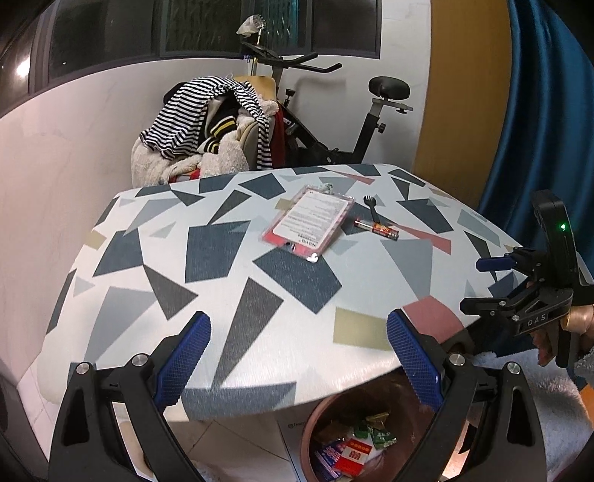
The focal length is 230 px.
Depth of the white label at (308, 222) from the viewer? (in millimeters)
It's roughly 391 mm from the lens.

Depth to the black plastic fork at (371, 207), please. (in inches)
Close to 18.6 in.

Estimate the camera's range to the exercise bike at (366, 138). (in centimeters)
Estimated at 104.3 cm.

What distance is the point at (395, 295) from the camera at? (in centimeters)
28.6 cm from the camera.

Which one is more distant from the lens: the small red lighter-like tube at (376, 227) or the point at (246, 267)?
The small red lighter-like tube at (376, 227) is deeper.

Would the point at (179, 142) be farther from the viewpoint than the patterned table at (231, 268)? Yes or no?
yes

